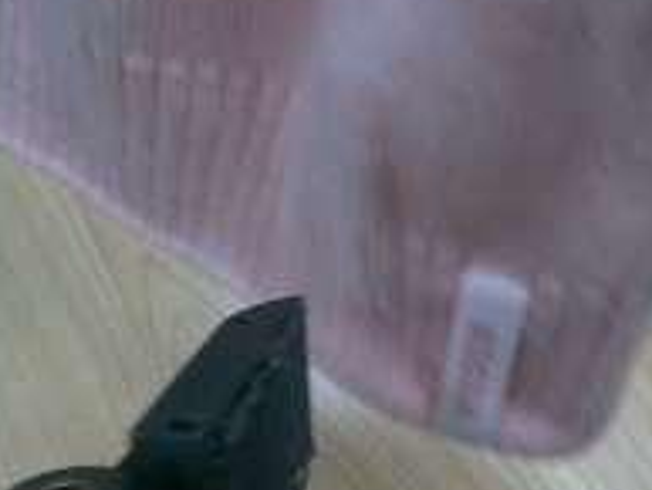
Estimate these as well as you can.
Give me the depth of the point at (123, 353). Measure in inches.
9.8 inches or so.
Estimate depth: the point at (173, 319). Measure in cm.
I'd estimate 25.4 centimetres.
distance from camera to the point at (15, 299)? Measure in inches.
10.5 inches, roughly.
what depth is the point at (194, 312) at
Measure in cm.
I'd estimate 25.5 centimetres.
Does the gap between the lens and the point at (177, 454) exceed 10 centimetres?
No.
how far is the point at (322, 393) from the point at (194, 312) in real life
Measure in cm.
Somewhere around 5.5 centimetres.
